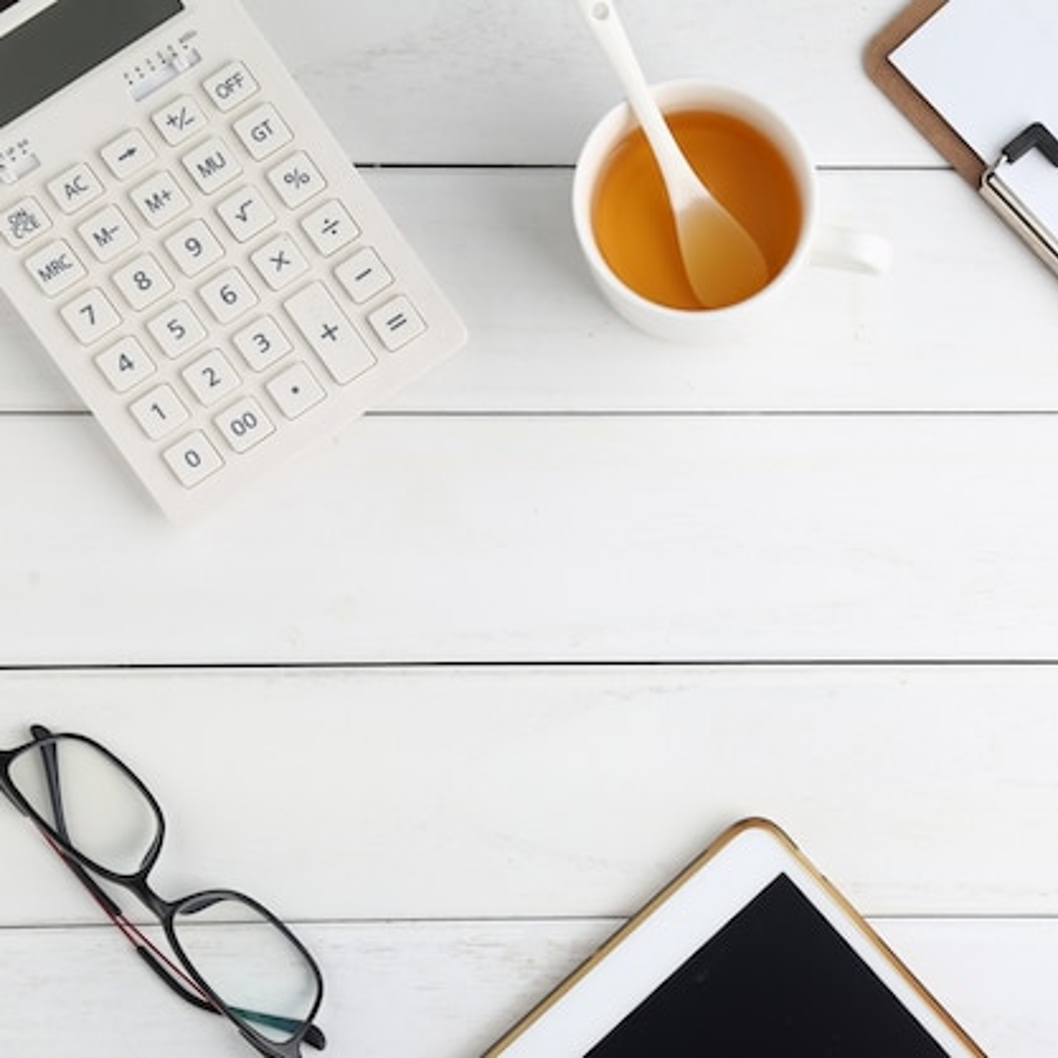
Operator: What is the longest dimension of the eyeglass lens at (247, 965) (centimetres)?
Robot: 5.5 centimeters
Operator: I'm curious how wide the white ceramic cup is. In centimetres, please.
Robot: 9.9 centimeters
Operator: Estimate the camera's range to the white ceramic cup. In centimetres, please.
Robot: 71.9 centimeters
